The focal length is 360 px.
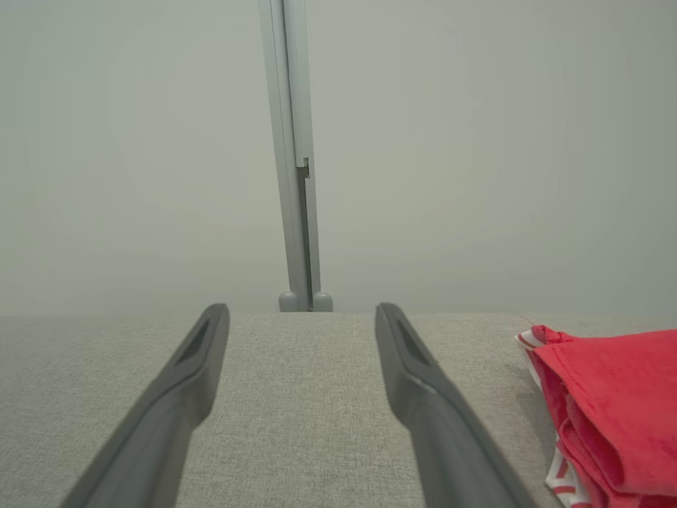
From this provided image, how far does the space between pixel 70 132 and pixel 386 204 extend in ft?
1.981

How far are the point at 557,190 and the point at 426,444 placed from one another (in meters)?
0.688

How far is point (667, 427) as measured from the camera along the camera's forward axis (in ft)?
0.594

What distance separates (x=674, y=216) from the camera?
65.7 cm

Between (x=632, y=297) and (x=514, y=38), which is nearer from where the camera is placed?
(x=514, y=38)

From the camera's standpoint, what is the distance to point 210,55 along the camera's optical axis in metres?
0.599

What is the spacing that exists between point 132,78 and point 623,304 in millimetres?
966

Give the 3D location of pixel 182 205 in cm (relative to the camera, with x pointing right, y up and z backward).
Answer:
(-30.3, 9.4, -68.5)

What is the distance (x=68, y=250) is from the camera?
2.379ft

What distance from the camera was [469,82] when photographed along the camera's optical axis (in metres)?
0.602

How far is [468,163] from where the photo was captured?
0.642m

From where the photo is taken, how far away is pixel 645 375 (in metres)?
0.217

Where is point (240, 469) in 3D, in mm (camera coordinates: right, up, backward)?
(-58, -129, -205)

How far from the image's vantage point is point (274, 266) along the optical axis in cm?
72.3

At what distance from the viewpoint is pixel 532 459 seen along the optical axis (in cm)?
21.8

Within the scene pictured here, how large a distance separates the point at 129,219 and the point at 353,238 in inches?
17.67

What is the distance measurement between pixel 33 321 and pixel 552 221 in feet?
2.659

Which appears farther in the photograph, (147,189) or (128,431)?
(147,189)

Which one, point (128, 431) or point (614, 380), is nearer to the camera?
point (128, 431)

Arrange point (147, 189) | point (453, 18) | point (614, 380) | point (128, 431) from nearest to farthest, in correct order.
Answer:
1. point (128, 431)
2. point (614, 380)
3. point (453, 18)
4. point (147, 189)

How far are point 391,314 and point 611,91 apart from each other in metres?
0.684

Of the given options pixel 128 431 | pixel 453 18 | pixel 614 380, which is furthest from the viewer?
pixel 453 18

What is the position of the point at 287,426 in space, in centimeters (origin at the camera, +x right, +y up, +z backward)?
(-3.4, -11.7, -23.7)
